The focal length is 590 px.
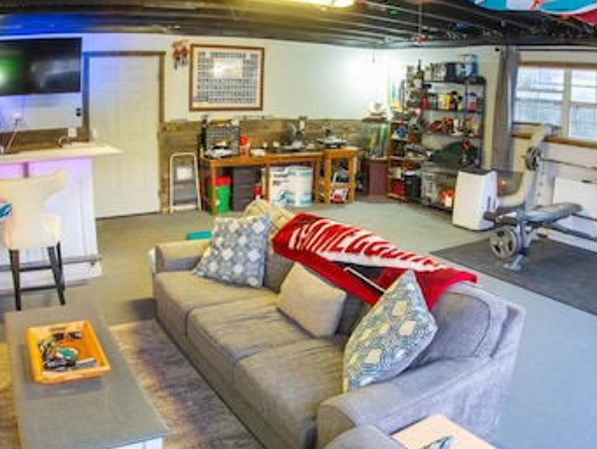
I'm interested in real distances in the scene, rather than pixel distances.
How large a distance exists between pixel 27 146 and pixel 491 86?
19.8ft

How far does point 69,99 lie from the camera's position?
7226 millimetres

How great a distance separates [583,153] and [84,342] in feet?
20.2

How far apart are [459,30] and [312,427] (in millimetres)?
6568

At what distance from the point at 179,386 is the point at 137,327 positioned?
0.96 metres

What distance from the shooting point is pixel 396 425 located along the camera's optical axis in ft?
8.47

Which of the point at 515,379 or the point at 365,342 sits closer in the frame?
the point at 365,342

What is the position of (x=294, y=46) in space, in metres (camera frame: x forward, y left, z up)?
(8.80, 0.05, 2.67)

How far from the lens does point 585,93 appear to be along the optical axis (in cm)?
712

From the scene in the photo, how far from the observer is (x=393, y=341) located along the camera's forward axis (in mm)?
2864

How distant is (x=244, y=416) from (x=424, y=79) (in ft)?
21.8

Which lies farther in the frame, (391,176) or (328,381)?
(391,176)

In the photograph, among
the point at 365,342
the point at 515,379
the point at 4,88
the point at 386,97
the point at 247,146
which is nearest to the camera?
the point at 365,342

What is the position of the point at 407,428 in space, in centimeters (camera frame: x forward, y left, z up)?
(258, -47, -87)

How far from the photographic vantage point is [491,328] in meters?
2.99

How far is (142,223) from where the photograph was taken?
7.60 metres

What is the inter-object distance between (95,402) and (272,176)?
227 inches

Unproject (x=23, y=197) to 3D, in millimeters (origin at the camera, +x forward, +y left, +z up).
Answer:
(4610, 2118, 215)

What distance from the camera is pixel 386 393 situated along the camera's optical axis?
267 centimetres

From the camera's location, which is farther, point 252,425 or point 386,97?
point 386,97

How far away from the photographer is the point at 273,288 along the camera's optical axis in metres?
4.22

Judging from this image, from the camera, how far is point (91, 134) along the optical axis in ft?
24.6

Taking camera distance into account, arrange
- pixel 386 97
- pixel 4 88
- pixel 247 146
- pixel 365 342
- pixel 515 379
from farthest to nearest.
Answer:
1. pixel 386 97
2. pixel 247 146
3. pixel 4 88
4. pixel 515 379
5. pixel 365 342
